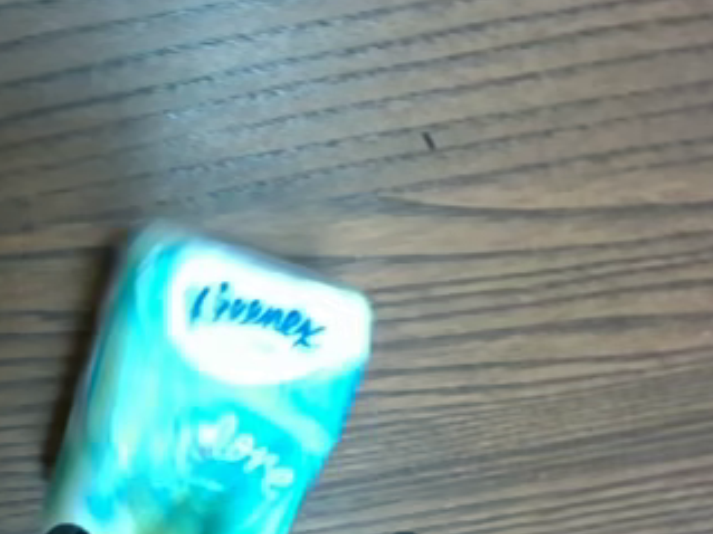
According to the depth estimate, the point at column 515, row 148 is 195 millimetres from the camera.
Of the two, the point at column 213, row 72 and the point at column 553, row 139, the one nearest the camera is the point at column 213, row 72.
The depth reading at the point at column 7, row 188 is 153 millimetres.
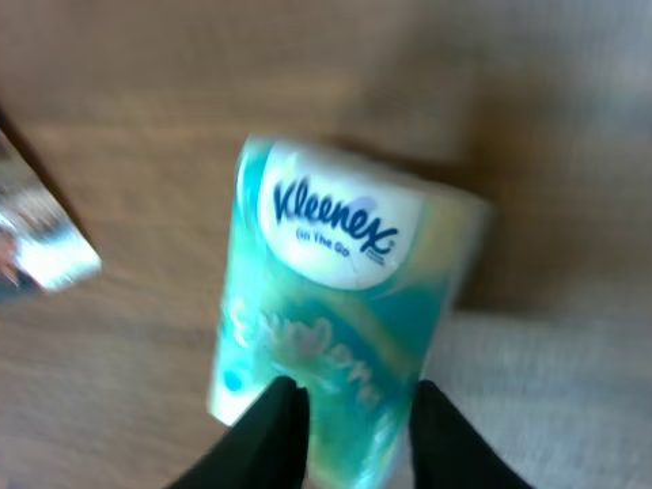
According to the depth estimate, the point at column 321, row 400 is 96 millimetres from the camera.
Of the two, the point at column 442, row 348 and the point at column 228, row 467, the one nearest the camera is the point at column 228, row 467.
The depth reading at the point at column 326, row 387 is 95 millimetres.
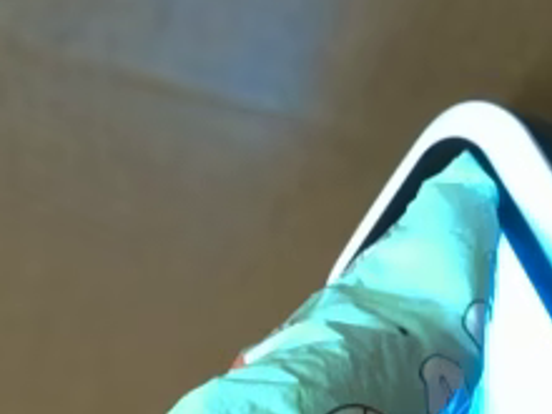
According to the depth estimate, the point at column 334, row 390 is 93 millimetres from the camera.
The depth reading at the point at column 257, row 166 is 232 millimetres.
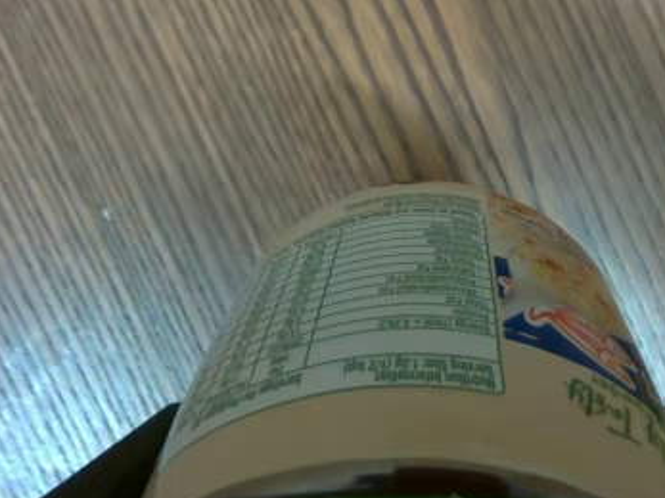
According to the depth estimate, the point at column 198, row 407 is 79 millimetres from the camera.
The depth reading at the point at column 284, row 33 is 158 millimetres.
